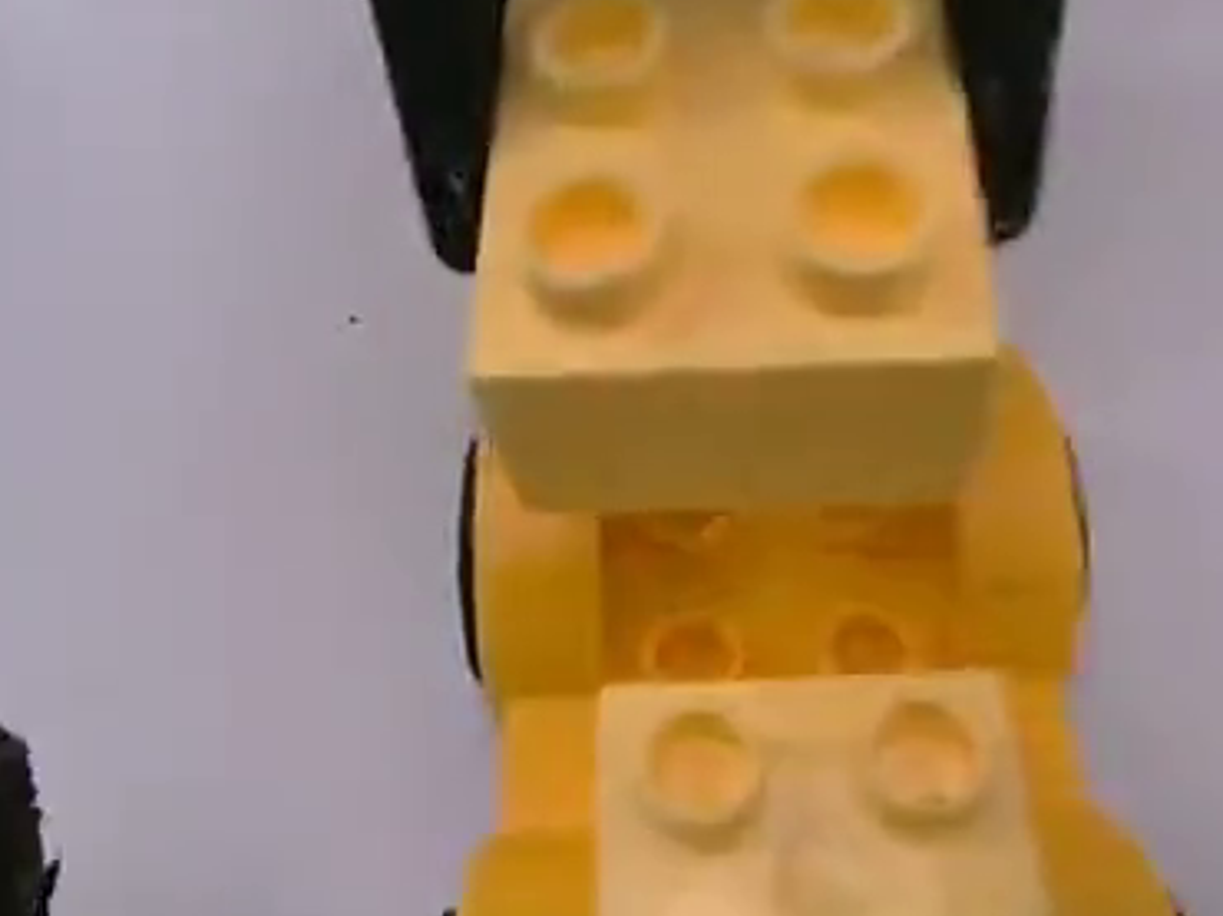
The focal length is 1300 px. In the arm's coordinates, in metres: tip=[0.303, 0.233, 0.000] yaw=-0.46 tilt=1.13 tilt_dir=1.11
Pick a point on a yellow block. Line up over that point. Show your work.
Yellow block: pixel (732, 302)
Spot straight below the gripper: (661, 794)
Offset right in the picture ≈ 0.005 m
Offset up in the picture ≈ 0.019 m
Picture right, in the arm's axes = (cos(yaw), sin(yaw)) = (cos(-0.46), sin(-0.46)) = (0.896, -0.444)
Picture up, in the arm's axes = (-sin(yaw), cos(yaw)) = (0.444, 0.896)
Move = offset right × picture right + offset up × picture up = 0.005 × (0.896, -0.444) + 0.019 × (0.444, 0.896) = (0.013, 0.015) m
Target = tip + move = (0.303, 0.233) + (0.013, 0.015) = (0.316, 0.248) m
Length of the move = √(0.013² + 0.015²) = 0.01985 m
Lined up before moving (within 0.02 m)? 0.01985 < 0.02, so yes
